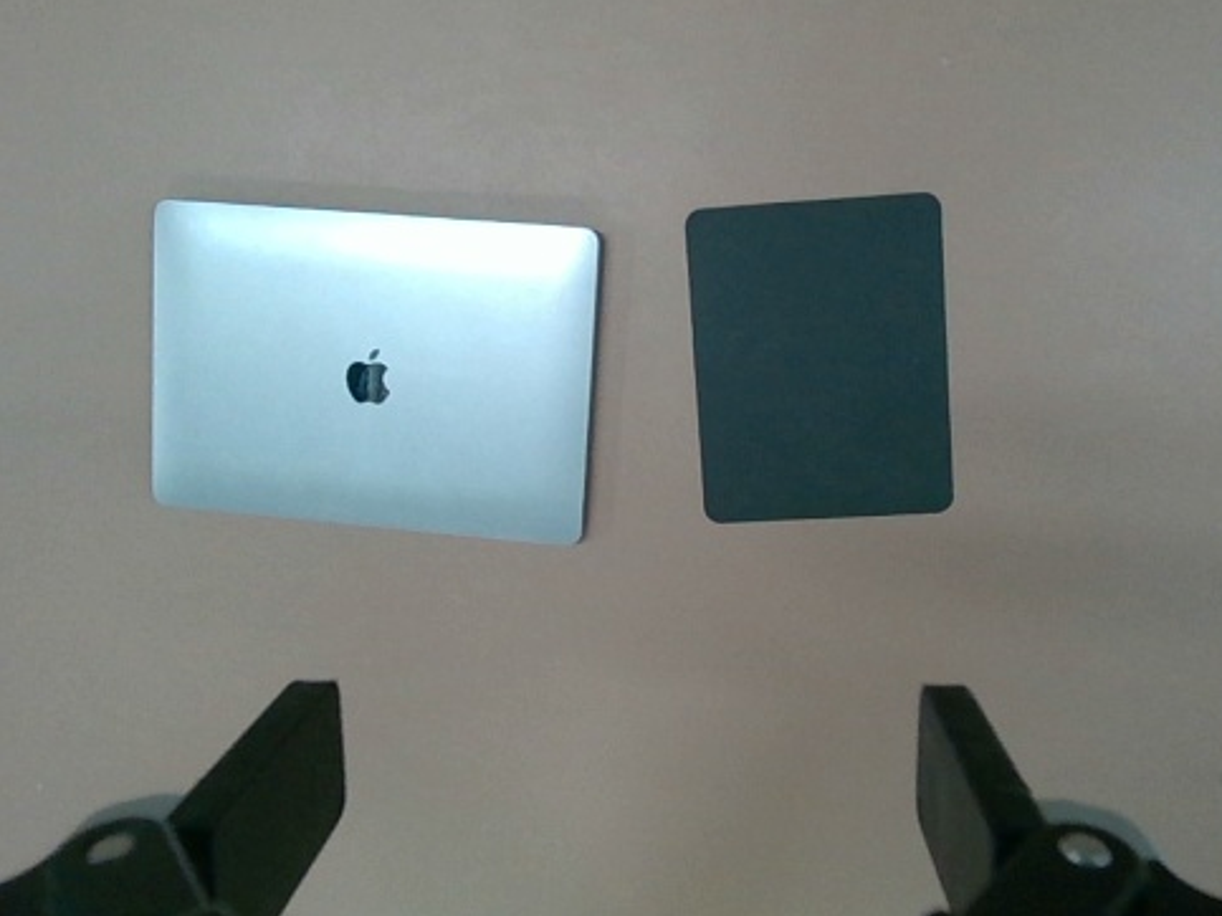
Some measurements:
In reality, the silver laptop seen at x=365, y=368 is 20.9 centimeters wide.
